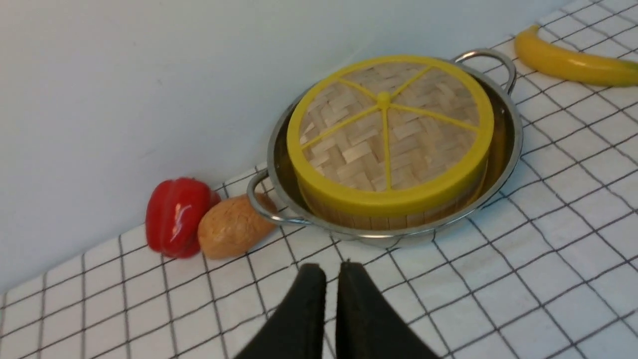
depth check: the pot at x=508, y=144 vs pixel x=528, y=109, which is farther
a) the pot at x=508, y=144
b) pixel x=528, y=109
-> b
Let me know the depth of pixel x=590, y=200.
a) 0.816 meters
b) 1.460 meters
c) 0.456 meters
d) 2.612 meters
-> c
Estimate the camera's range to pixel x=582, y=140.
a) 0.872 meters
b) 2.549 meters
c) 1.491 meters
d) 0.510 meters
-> d
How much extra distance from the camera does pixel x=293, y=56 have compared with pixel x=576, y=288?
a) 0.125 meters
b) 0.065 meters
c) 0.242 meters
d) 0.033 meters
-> a
